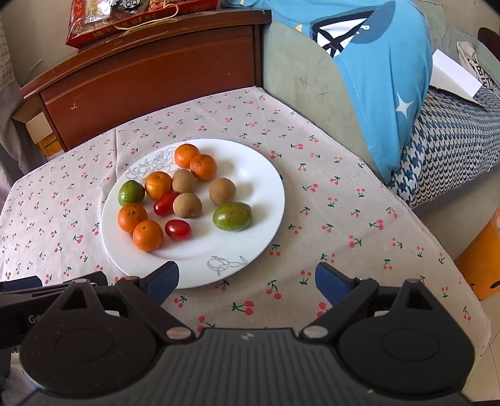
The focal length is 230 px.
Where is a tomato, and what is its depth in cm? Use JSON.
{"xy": [177, 230], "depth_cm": 20.8}
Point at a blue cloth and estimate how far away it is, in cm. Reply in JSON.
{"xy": [384, 65], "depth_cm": 17.0}
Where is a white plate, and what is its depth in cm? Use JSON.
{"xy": [214, 254], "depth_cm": 20.2}
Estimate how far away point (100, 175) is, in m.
0.293
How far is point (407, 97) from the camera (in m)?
0.179
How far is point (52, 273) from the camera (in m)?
0.198
